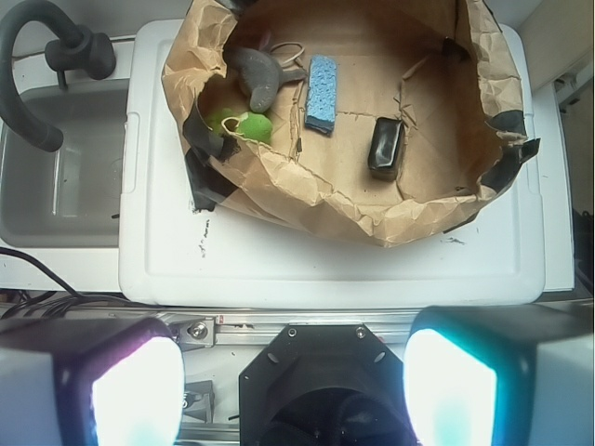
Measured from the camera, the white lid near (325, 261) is 28.4 centimetres away.
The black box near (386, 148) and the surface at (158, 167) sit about 21.2 centimetres from each other.
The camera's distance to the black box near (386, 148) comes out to 25.1 centimetres.
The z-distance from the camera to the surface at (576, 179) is 28.6 centimetres.
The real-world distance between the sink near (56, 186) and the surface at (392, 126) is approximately 33.8 centimetres.
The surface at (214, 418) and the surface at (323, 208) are 23.4 centimetres apart.
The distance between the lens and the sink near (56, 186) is 30.9 centimetres.
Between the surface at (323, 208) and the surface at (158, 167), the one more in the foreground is the surface at (323, 208).
